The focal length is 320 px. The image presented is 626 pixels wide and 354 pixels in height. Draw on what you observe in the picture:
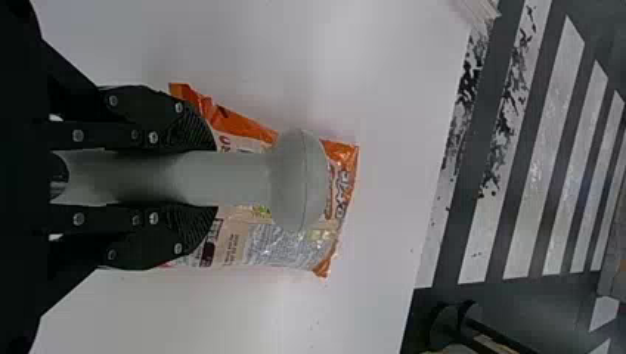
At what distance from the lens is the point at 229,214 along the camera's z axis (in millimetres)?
281

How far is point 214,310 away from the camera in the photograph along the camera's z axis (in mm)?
354

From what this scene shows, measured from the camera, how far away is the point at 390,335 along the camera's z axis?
557 millimetres

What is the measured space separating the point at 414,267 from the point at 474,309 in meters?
2.272

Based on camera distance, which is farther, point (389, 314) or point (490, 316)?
point (490, 316)

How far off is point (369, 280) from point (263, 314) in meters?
0.184

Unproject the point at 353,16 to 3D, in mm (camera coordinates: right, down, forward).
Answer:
(45, -203, 408)

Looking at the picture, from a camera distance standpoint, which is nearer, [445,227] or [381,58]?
[381,58]

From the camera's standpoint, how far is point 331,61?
397 mm

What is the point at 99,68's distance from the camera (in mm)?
261

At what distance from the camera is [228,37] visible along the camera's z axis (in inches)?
12.57

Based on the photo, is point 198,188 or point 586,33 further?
point 586,33

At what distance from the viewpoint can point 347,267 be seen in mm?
468

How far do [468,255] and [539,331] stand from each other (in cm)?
215.8

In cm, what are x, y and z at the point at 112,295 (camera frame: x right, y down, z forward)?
(-18.8, 11.0, 29.1)

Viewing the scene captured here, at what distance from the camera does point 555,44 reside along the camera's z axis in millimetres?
2567

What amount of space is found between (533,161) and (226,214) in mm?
3039

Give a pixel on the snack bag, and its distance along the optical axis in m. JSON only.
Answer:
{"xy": [340, 189], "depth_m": 0.368}
